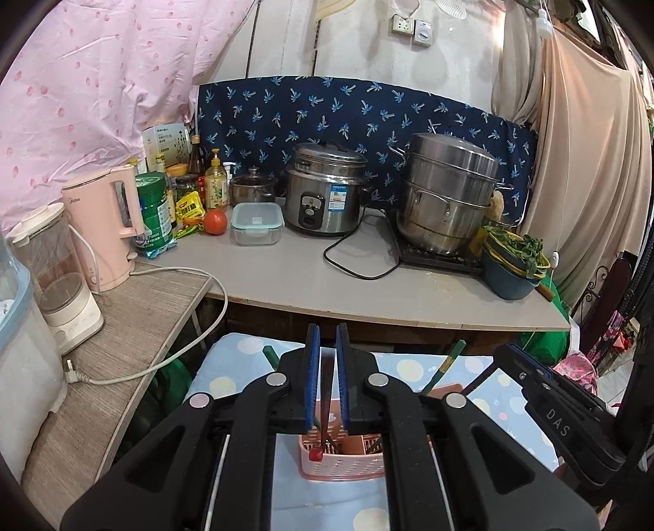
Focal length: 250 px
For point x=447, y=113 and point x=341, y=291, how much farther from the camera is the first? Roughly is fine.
195 mm
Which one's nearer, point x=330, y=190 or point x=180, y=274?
Point x=180, y=274
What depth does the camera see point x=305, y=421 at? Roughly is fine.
63 mm
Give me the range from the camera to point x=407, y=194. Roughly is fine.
665 mm
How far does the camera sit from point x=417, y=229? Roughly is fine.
669 mm
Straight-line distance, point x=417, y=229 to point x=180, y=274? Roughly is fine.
616 mm
